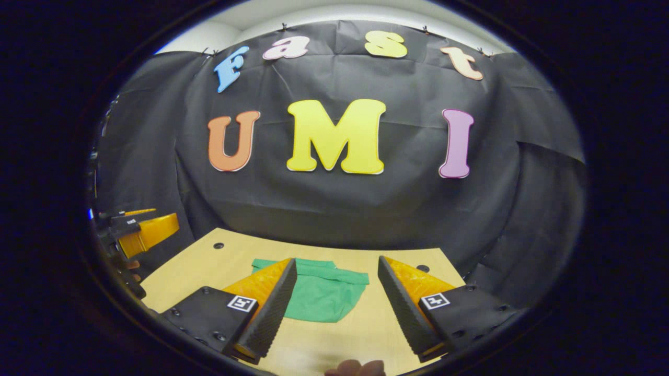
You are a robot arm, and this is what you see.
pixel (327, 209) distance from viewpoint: 25.3 inches
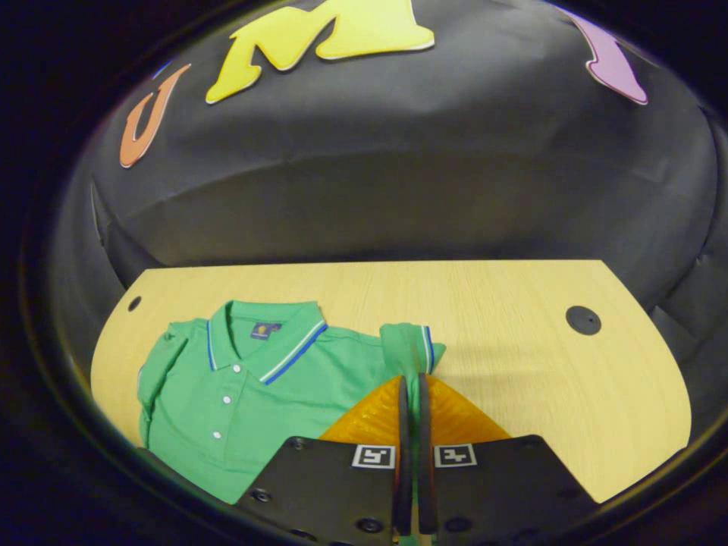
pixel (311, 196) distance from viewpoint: 13.1 inches
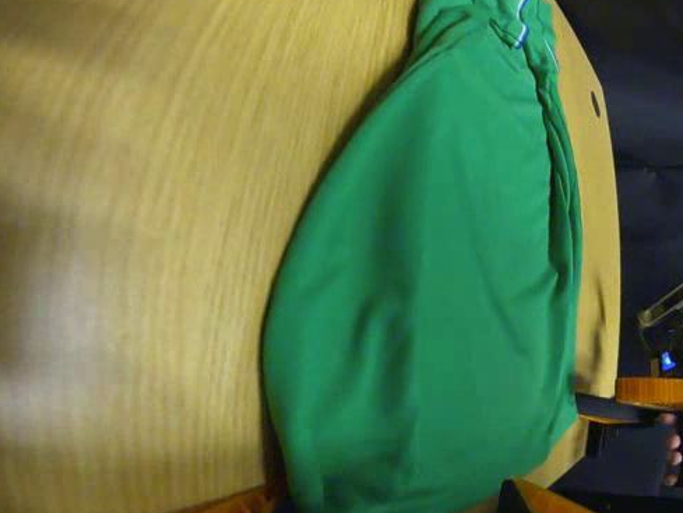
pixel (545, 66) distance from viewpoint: 12.0 inches
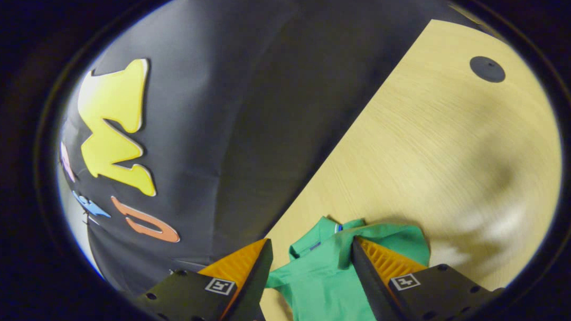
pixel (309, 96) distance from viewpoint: 9.4 inches
